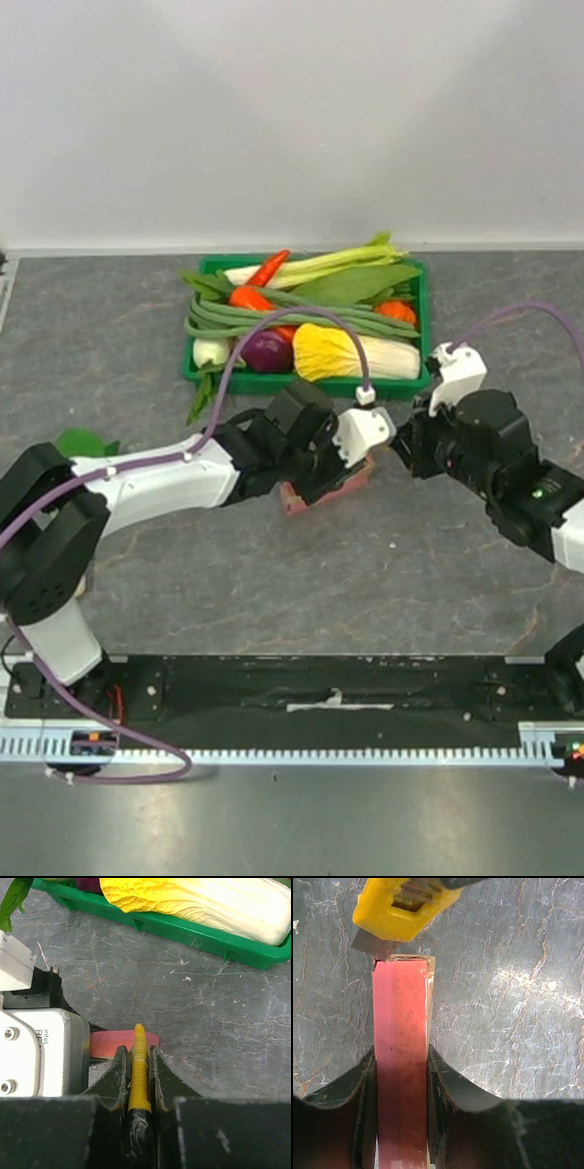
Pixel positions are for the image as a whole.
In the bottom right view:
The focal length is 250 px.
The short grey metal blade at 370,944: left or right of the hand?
left
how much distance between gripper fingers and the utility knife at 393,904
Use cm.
~9.6 cm
